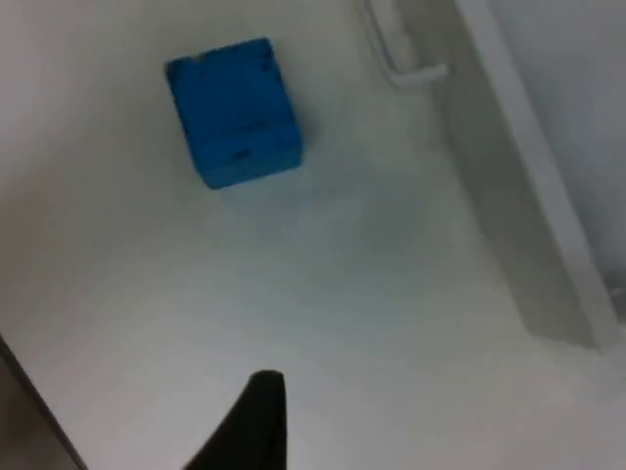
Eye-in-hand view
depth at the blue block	27 cm
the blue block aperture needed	5 cm
